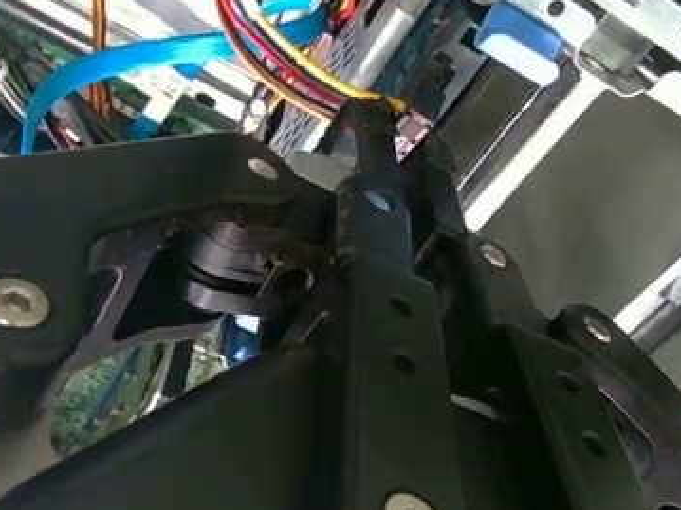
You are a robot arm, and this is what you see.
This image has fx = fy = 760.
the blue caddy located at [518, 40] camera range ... 0.138 m
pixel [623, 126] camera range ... 0.238 m
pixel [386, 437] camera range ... 0.071 m
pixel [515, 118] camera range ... 0.158 m
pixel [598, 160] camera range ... 0.244 m
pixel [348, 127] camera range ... 0.142 m
